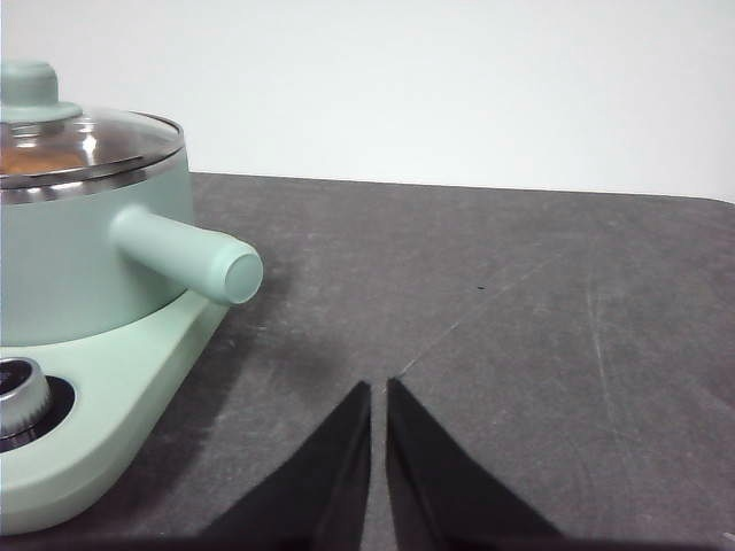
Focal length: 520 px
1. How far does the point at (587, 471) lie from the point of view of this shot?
About 28.4 centimetres.
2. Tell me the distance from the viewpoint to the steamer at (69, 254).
About 26.2 centimetres.
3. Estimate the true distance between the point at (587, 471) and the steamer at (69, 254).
About 29.5 centimetres.
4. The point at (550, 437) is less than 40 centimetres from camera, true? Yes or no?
Yes.
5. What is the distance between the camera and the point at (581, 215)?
About 62.5 centimetres.
